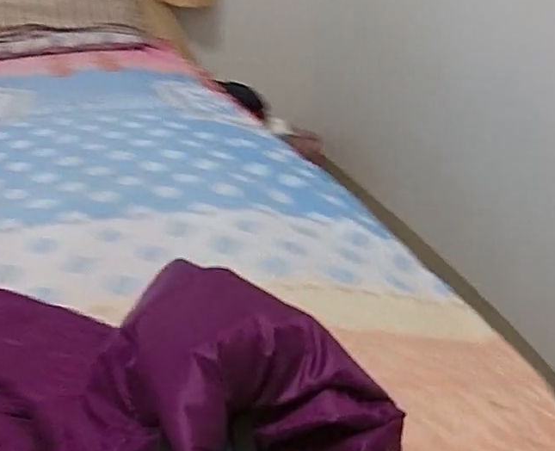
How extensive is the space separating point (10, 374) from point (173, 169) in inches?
15.24

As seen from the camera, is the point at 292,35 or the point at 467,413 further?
the point at 292,35

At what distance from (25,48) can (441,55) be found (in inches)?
41.42

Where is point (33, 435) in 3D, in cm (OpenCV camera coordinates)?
(-12.1, 10.4, 23.0)

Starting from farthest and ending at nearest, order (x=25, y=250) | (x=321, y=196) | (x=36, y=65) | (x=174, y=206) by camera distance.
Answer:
(x=36, y=65) > (x=321, y=196) > (x=174, y=206) > (x=25, y=250)

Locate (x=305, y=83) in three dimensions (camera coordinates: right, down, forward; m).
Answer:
(0.107, -0.509, 1.843)

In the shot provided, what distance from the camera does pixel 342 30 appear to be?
5.454 feet

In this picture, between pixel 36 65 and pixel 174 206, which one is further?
pixel 36 65

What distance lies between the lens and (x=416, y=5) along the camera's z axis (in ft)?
4.395

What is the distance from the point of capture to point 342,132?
1.751 metres

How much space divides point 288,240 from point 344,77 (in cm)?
131.0

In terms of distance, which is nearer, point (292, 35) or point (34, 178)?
point (34, 178)

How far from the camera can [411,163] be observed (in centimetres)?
147.0

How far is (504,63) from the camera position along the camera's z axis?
43.58 inches

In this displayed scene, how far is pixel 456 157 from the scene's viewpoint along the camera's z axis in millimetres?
1304

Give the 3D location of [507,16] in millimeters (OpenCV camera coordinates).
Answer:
(537, -487, 1067)

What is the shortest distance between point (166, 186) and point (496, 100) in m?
0.898

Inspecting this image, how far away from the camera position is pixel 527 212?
1.102 meters

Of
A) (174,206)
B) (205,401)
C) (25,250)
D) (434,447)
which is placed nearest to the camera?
(205,401)

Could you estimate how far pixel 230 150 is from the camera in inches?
27.74

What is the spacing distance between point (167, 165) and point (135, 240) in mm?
182

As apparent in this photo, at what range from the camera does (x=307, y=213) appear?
57.8cm

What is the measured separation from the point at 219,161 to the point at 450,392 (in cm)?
41.8
